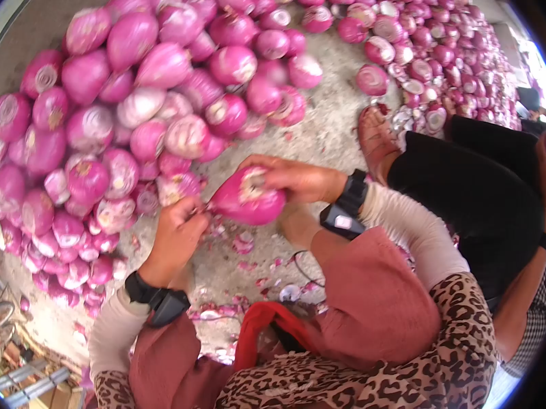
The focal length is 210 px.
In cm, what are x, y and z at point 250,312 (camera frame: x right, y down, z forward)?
(-4.0, 21.3, 37.2)

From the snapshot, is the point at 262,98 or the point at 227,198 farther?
the point at 262,98

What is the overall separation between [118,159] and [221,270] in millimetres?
397

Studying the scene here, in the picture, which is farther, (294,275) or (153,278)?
(294,275)

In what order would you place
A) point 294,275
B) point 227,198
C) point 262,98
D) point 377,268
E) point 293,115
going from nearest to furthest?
point 377,268 < point 227,198 < point 262,98 < point 293,115 < point 294,275

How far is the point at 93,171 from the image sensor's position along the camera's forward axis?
22.9 cm

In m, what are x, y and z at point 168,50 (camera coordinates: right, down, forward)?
(-0.134, -0.204, 0.195)

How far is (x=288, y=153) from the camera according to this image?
480mm

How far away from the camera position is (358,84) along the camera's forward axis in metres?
0.434

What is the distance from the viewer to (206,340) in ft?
2.095

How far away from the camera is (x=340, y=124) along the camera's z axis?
487 millimetres

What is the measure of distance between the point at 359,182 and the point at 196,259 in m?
0.442

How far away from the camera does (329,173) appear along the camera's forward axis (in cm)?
28.8

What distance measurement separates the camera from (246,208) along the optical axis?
26.4 centimetres

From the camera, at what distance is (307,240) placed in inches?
17.70

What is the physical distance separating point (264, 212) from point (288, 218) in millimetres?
204

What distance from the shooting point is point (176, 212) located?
0.252 metres

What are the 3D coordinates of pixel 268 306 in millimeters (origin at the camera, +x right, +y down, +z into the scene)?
(-5, 184, 348)

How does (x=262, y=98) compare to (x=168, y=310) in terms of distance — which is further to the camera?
(x=262, y=98)

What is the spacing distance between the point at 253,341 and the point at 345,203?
28.7cm

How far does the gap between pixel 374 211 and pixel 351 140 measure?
11.38 inches

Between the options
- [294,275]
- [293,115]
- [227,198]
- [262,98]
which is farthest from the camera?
[294,275]

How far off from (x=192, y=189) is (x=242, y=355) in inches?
13.23
